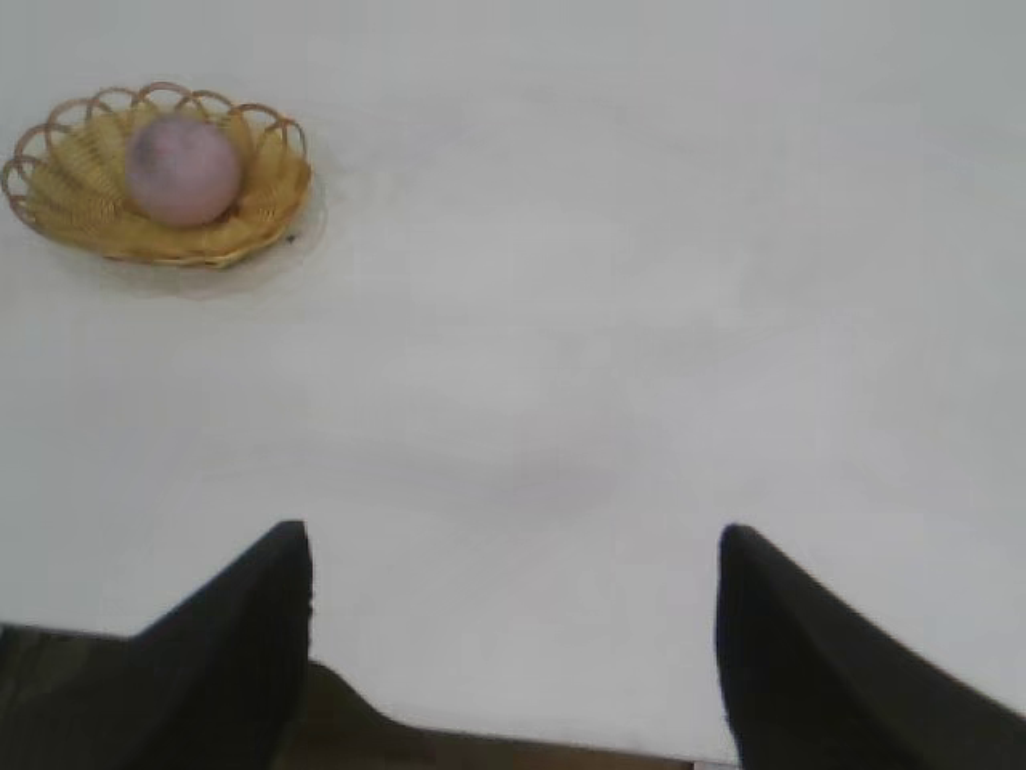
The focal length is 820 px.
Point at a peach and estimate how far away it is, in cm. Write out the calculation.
Location: (183, 167)
Opposite edges: (184, 113), (184, 226)
Size in pixels = 226 - 113 = 113 px
Real size ~ 6.5 cm
Depth = focal length * real size / size in pixels = 820 * 6.5 / 113 = 47.2 cm
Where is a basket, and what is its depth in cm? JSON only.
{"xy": [64, 194], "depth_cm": 49.0}
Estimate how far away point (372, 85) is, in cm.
55.6
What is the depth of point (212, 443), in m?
0.419
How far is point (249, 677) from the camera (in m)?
0.095
